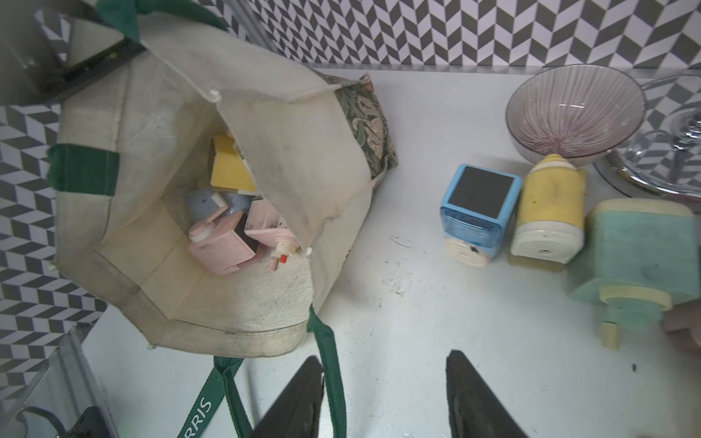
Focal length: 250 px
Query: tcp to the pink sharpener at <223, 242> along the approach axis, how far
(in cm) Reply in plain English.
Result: 23.6 cm more.
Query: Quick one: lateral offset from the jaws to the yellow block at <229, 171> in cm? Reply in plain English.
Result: Roughly 18.2 cm to the left.
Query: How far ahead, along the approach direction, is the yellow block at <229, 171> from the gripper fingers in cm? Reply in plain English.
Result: I'd say 27.0 cm.
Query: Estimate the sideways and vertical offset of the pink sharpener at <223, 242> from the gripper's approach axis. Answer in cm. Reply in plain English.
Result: Go 19.4 cm to the left and 9.2 cm down.
